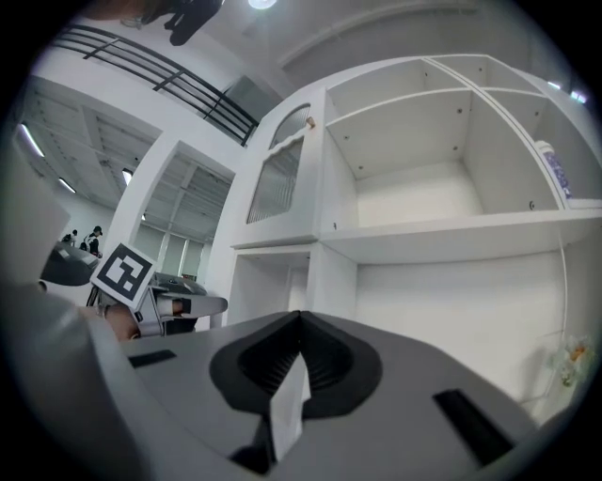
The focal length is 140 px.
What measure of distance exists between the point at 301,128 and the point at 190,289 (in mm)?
862

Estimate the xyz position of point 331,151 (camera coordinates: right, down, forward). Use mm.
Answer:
(72, -223, 317)

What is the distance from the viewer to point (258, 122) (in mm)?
2133

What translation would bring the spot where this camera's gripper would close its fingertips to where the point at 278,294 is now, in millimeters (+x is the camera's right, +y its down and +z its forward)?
(-81, 145, 388)

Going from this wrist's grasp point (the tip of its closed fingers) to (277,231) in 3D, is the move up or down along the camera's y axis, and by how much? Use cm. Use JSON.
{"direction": "up", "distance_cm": 7.1}

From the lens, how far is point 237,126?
1.87 m

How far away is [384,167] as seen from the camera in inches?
16.17

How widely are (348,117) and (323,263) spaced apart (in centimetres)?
35.9

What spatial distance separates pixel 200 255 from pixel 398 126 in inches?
254.61

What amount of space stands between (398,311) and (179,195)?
140.28 inches

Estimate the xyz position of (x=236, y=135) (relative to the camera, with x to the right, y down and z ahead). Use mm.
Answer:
(-1070, -1694, 1854)

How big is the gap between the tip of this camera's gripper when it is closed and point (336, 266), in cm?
18.2

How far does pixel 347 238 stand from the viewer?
7.83 inches

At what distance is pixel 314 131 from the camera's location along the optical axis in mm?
313

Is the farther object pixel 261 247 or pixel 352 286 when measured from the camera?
pixel 352 286

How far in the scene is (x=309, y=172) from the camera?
268 millimetres

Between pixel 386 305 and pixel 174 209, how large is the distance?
4.09m

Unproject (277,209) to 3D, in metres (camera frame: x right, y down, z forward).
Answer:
(-0.058, -0.070, 0.308)

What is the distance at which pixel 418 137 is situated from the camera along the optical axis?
0.899 feet

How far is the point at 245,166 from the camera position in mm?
1452

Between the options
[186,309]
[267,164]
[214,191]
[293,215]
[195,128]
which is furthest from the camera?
[214,191]

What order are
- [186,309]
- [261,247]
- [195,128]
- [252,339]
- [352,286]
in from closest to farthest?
[252,339]
[186,309]
[261,247]
[352,286]
[195,128]

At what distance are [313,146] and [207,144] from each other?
1.80 m

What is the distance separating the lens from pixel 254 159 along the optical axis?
135.5cm

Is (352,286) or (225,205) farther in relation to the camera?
(225,205)

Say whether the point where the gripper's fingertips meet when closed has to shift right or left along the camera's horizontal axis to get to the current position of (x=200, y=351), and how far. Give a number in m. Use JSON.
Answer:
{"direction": "left", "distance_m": 0.039}

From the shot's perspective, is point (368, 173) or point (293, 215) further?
point (368, 173)
